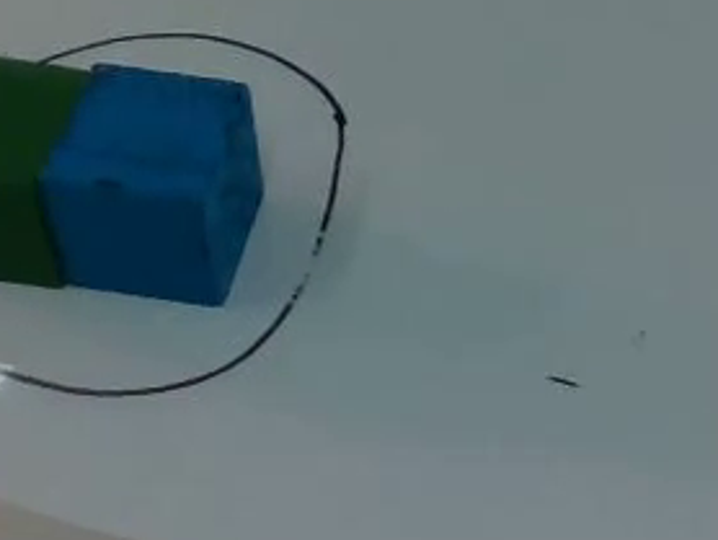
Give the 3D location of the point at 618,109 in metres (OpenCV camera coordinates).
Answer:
(0.090, -0.056, 0.544)

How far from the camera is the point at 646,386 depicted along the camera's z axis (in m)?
0.465

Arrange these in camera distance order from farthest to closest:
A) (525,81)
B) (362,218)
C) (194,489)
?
(525,81) > (362,218) > (194,489)

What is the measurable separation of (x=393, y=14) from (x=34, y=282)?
17.2cm

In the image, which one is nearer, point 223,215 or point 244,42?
point 223,215

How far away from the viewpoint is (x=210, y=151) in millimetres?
464

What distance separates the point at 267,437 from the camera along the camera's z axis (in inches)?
18.11

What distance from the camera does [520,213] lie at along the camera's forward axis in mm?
514

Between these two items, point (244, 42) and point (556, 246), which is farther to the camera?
point (244, 42)

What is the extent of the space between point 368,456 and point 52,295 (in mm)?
117

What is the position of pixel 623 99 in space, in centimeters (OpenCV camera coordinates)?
(9.3, -6.0, 54.7)

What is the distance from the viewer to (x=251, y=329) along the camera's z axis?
48.6 cm

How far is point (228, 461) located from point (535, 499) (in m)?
0.089

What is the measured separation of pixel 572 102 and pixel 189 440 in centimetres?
18.6

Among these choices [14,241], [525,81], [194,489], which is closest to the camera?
[194,489]

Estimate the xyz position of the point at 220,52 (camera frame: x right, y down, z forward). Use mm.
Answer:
(-49, -78, 572)

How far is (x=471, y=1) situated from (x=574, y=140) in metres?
0.081

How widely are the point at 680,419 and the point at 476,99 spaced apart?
15.0cm

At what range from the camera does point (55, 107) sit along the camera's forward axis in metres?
0.481

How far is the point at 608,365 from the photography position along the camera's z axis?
0.471 meters

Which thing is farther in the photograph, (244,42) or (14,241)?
(244,42)

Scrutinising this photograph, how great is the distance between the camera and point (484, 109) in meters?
0.546

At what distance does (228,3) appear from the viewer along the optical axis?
58.9cm
